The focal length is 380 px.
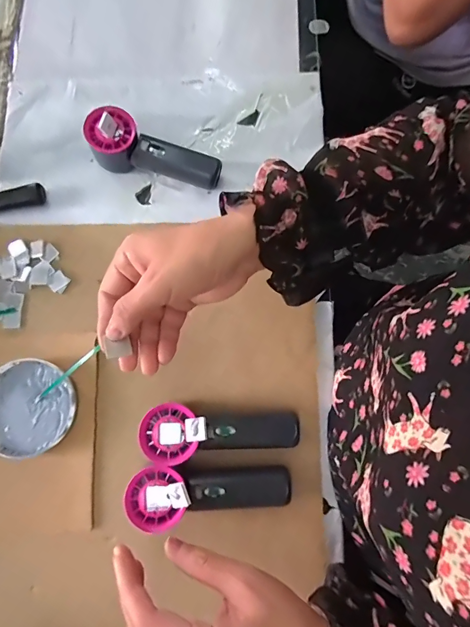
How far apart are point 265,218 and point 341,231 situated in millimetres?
68

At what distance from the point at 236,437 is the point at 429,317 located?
23.3cm

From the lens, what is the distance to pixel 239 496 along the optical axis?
367mm

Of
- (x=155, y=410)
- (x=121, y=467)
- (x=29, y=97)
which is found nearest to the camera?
(x=155, y=410)

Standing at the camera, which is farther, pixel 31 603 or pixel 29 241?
pixel 29 241

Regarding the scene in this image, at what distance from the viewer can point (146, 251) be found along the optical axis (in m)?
0.278

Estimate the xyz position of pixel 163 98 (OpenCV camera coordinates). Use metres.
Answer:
(-0.094, -0.285, 0.501)

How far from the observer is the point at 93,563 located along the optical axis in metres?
0.384

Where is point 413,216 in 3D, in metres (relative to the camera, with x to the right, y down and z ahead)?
(0.148, -0.081, 0.315)

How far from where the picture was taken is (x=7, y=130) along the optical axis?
0.492 meters

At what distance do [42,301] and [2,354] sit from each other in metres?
0.071

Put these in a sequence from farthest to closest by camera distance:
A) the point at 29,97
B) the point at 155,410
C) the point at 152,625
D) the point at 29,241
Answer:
the point at 29,97 → the point at 29,241 → the point at 155,410 → the point at 152,625

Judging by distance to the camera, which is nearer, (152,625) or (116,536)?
(152,625)

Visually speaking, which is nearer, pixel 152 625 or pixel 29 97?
pixel 152 625

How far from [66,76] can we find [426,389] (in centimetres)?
57.0

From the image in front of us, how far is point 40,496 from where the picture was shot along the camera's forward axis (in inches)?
15.28

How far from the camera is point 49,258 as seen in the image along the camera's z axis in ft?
1.467

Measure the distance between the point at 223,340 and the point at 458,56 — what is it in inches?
23.48

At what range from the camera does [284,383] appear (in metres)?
0.400

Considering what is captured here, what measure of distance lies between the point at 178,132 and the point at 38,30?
0.828 ft

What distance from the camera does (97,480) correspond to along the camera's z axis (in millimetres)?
398

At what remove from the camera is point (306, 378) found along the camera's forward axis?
406 millimetres

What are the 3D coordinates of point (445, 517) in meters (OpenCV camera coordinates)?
(0.109, 0.106, 0.196)
